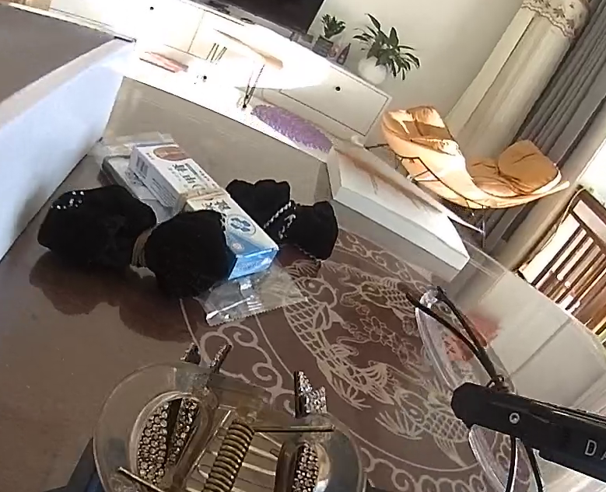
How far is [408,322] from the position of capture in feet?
1.439

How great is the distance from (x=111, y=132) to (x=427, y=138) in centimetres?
185.4

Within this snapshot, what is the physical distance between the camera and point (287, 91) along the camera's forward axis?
9.348 feet

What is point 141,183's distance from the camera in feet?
1.207

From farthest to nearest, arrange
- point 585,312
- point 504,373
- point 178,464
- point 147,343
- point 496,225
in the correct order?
point 496,225, point 585,312, point 504,373, point 147,343, point 178,464

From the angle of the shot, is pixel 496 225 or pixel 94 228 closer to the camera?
pixel 94 228

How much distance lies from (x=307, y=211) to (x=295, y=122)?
2.489m

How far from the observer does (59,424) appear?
187 mm

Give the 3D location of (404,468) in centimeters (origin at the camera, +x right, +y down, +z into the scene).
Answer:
(7.2, 14.1, 28.6)

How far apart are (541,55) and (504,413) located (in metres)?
3.019

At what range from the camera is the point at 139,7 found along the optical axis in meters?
2.532

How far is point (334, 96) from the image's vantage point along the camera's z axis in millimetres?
2885

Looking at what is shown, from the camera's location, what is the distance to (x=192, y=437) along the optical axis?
3.49 inches

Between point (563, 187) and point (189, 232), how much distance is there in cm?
241.7

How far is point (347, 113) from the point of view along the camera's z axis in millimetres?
2943

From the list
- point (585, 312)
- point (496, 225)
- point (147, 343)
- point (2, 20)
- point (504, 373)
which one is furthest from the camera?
point (496, 225)

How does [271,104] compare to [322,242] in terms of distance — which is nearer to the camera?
[322,242]

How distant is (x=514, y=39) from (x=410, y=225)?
2.727 m

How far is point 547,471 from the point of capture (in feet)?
1.245

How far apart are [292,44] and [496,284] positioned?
7.885ft

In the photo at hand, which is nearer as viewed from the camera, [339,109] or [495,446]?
[495,446]

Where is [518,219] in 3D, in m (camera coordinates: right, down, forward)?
(1.289, -0.198, 2.663)

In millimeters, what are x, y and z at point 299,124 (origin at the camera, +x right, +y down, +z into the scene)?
(-6, -720, 2790)
